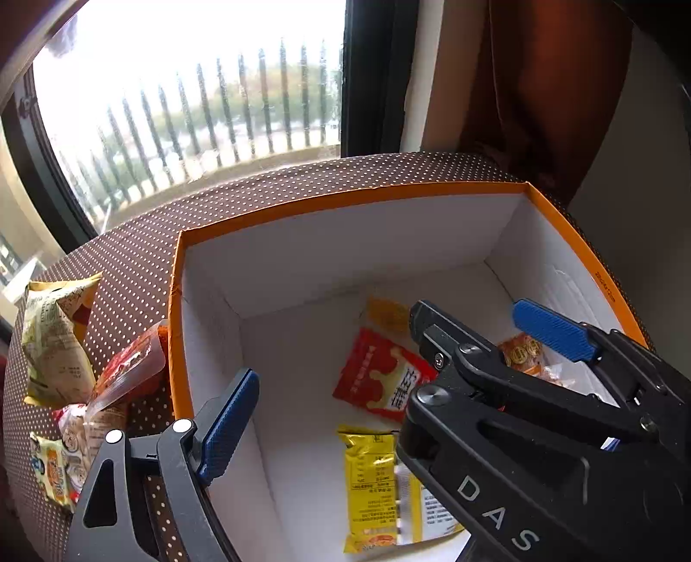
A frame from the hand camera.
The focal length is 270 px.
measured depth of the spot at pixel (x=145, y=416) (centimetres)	18.0
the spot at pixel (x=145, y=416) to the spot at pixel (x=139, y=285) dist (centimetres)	16.3
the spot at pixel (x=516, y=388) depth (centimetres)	6.9
